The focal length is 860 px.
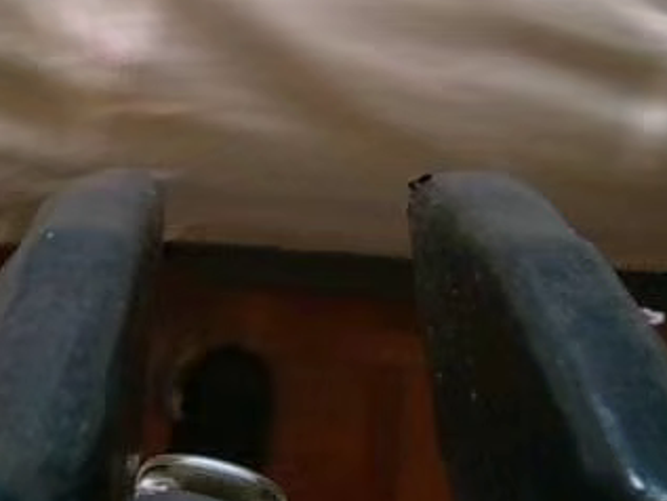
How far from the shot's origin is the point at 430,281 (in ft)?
0.310

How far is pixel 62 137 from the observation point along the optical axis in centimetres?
29.5

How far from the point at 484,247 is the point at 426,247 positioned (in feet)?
0.055

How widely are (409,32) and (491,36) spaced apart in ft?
0.085

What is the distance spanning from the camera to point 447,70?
0.895 feet

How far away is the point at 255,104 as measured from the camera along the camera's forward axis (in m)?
0.283

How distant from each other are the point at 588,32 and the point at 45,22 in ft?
0.569

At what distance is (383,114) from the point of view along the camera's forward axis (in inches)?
11.22

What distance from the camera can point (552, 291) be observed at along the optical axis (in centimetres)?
7.1

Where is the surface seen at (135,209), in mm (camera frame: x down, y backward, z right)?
(-4, -79, -19)

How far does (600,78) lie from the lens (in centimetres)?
27.7

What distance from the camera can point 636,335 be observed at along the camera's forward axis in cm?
6.8

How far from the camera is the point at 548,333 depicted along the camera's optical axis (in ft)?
0.225

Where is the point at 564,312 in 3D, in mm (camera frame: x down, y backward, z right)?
(5, -70, 18)

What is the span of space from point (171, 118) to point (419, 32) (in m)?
0.091

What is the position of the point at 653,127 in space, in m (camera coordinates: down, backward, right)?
(-0.042, -0.290, 0.106)
